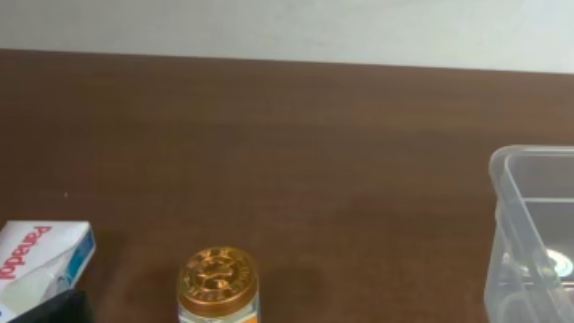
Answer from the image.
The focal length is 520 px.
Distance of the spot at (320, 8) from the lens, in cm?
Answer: Around 59.4 cm.
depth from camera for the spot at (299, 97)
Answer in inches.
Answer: Roughly 21.6 in from the viewpoint.
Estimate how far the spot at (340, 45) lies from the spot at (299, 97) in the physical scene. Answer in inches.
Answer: Looks like 4.3 in.
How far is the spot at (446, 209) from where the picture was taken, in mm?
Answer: It's 387 mm away.
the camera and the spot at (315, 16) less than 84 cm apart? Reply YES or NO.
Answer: YES
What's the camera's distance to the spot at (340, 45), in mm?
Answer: 615 mm from the camera.
